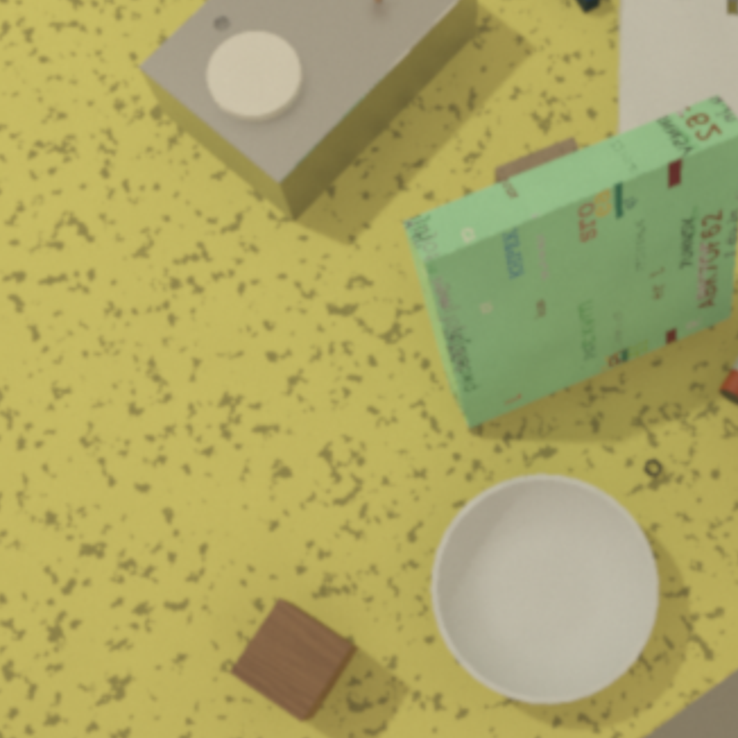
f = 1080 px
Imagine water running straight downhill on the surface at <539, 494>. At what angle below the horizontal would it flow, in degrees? 54
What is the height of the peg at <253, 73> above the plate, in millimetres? 7
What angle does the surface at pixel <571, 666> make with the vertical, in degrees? 47
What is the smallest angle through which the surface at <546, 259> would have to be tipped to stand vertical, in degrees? 21
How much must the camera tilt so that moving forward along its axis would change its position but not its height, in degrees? 74
